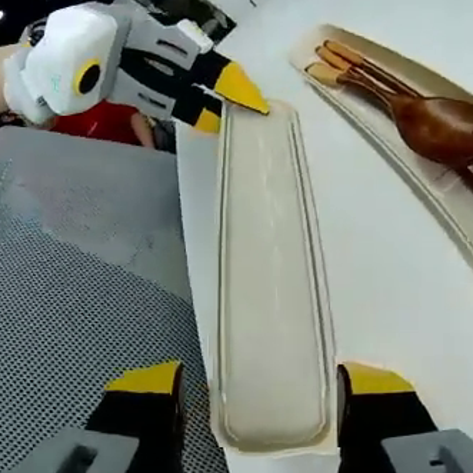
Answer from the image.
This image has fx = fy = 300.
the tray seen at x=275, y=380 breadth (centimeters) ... 5.3
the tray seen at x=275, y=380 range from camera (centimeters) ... 11.7
